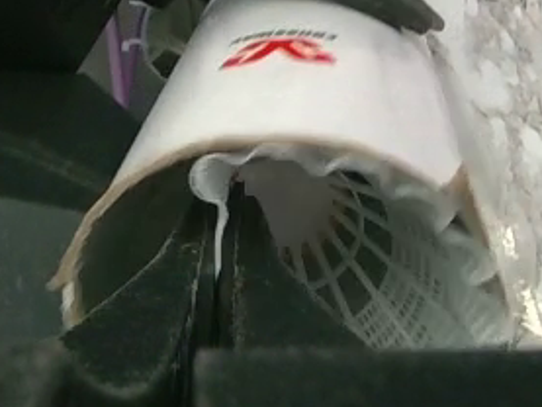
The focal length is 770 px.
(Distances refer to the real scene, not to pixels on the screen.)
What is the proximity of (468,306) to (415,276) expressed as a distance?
0.059 feet

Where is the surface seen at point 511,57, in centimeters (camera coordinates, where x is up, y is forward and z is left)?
(7.6, 39.7, -12.6)

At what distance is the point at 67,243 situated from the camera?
54.9 cm

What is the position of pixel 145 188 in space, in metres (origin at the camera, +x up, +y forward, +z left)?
(0.003, 0.130, 0.021)

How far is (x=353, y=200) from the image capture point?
6.65 inches

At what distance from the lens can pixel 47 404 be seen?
0.131 feet

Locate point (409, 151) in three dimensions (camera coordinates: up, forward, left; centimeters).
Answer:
(0.7, 10.9, -2.0)

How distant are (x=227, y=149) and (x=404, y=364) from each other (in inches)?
2.93

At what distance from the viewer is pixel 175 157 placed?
110 mm

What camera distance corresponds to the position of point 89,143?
0.186 m

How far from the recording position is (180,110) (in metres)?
0.124

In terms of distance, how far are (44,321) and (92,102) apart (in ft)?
1.224

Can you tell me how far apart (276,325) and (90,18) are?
0.143m

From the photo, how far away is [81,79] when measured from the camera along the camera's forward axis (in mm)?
216

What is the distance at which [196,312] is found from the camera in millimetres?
94

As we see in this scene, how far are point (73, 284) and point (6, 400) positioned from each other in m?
0.086

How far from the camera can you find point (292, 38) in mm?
138
